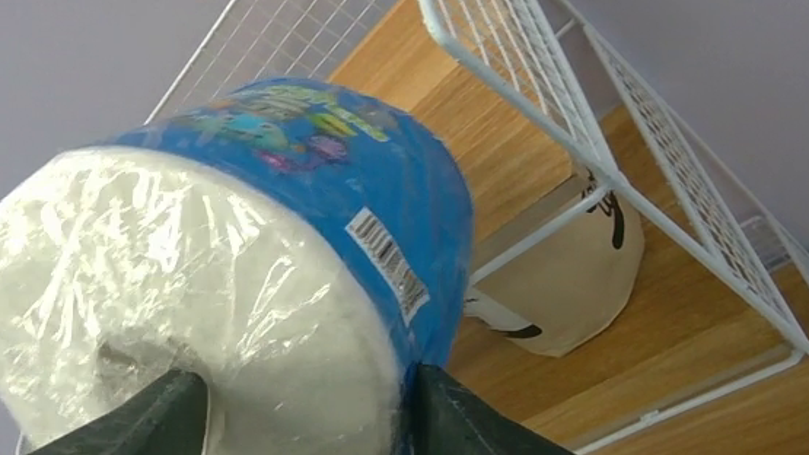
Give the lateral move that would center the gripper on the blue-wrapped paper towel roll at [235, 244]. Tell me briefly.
Estimate: 13 millimetres left.
